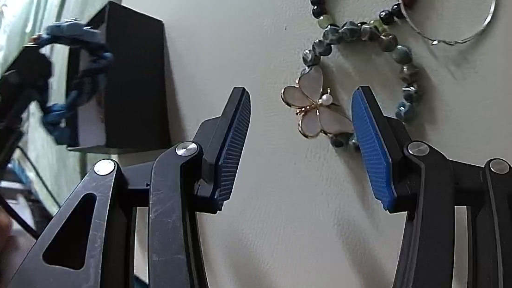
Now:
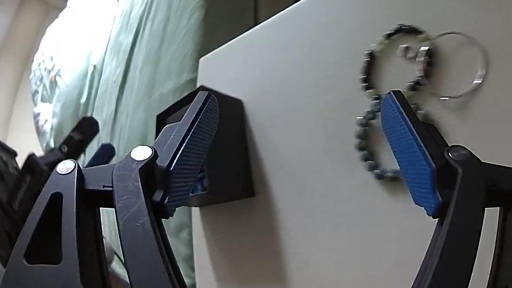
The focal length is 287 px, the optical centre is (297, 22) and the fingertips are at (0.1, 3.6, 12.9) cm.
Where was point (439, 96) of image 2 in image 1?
[426, 38]
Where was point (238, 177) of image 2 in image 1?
[152, 123]
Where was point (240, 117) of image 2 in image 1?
[159, 44]
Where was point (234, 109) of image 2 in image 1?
[151, 33]
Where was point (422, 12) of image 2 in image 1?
out of view
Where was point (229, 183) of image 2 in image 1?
[137, 131]
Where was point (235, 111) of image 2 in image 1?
[153, 36]
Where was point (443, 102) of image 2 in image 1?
[431, 46]
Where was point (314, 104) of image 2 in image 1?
[245, 31]
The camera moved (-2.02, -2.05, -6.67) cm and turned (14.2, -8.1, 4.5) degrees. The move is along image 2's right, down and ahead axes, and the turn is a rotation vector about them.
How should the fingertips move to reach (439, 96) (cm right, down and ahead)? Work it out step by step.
Match in image 1: (426, 38)
Lens distortion: too large to triangulate
Depth ≈ 17.9 cm
Right of the camera ≈ 10.0 cm
Down from the camera ≈ 5.2 cm
Offset = (right, down, depth) − fingertips = (10.0, 5.2, 17.9) − (0.1, 3.6, 12.9) = (9.9, 1.6, 5.0) cm
Between the fingers? no
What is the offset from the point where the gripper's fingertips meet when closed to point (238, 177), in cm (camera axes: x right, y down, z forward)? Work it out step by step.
Match in image 1: (152, 123)
Lens distortion: too large to triangulate
Depth ≈ 23.6 cm
Right of the camera ≈ -5.5 cm
Down from the camera ≈ 14.5 cm
Offset = (right, down, depth) − fingertips = (-5.5, 14.5, 23.6) − (0.1, 3.6, 12.9) = (-5.6, 10.9, 10.7) cm
Between the fingers? no
